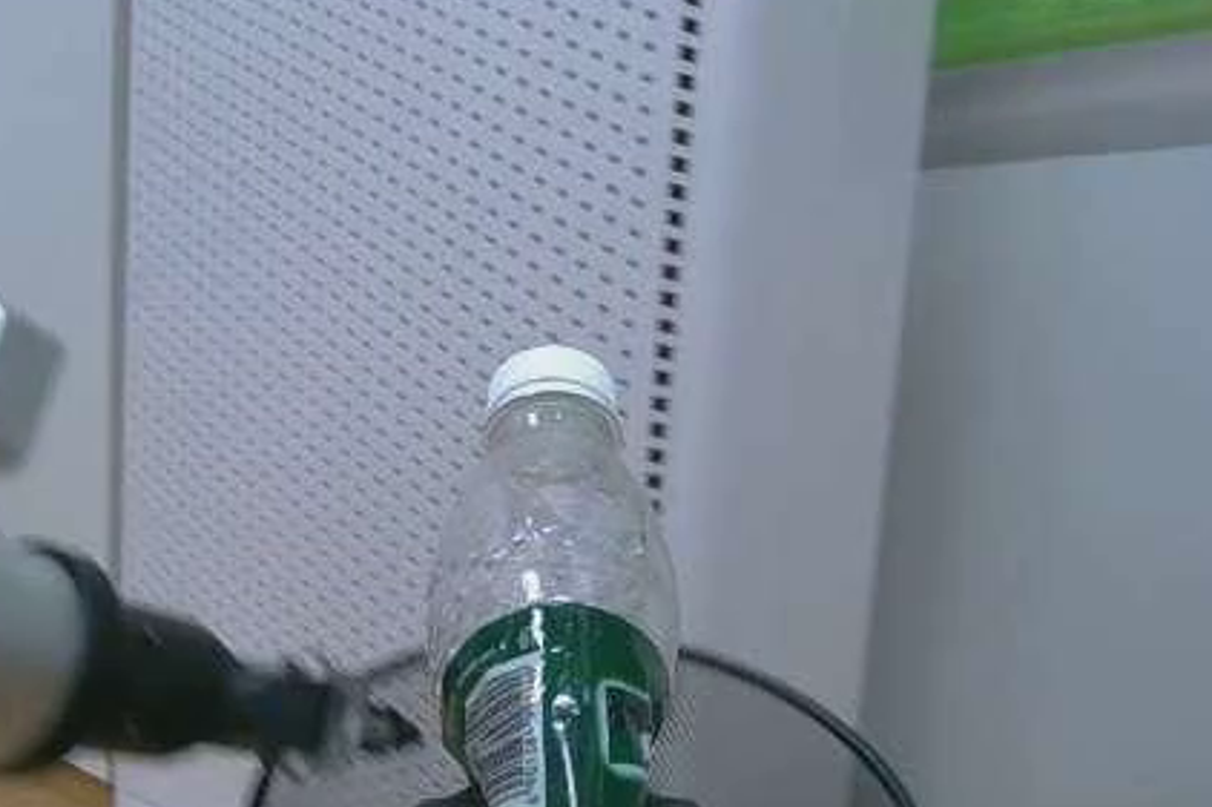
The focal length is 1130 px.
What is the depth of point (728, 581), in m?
0.64
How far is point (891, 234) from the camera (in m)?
0.76
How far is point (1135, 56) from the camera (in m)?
0.90
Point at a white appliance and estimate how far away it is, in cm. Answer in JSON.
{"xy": [458, 119], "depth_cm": 67.7}
